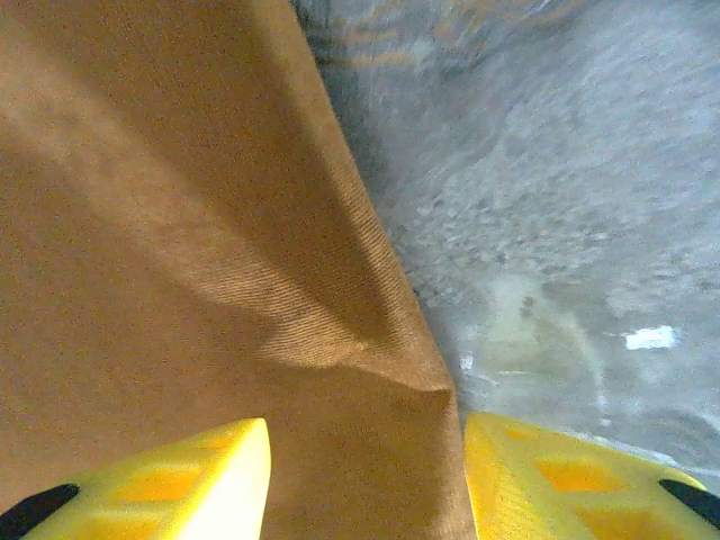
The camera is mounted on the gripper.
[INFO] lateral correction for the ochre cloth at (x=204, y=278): Left
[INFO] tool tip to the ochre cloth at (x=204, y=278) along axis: 0.033 m
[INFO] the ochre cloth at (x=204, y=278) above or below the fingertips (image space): Above
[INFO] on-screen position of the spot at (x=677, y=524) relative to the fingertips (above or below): Below
